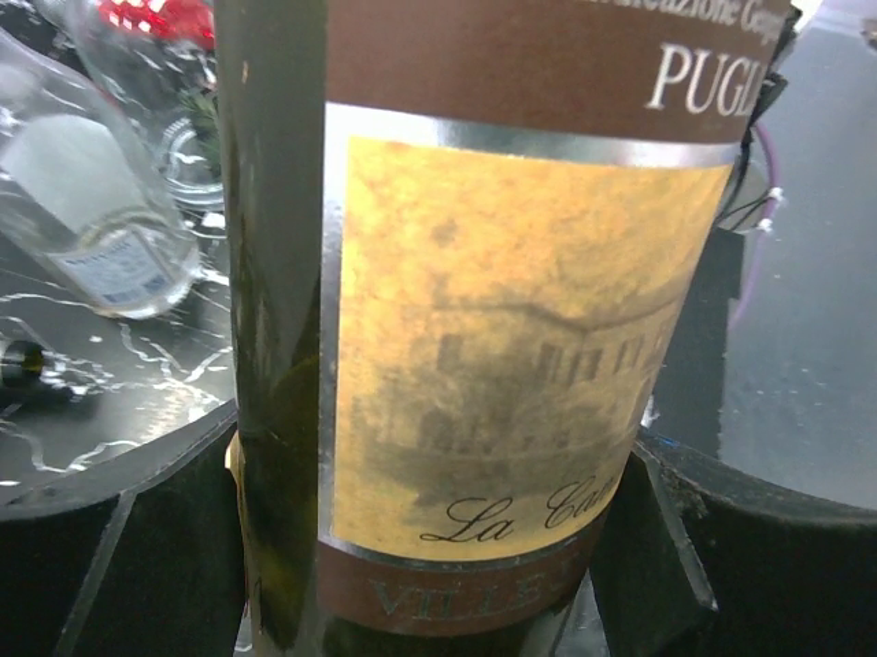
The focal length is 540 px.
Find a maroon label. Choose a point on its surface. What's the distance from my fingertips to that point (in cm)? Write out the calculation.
Where the fingertips would meet: pixel (421, 398), depth ≈ 14.9 cm
Maroon label: pixel (381, 596), depth ≈ 7.9 cm
Ahead = object depth - fingertip depth = 7.9 - 14.9 = -7.0 cm
Right of the fingertips ≈ -0.5 cm
Down from the fingertips ≈ 2.1 cm
Total distance = sqrt(ahead^2 + right^2 + down^2) = sqrt((-7.0)^2 + (-0.5)^2 + 2.1^2) = 7.3 cm
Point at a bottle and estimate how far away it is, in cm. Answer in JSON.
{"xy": [473, 188], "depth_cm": 5.1}
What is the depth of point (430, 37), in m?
0.046
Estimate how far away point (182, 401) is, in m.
0.357
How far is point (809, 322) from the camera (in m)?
0.412
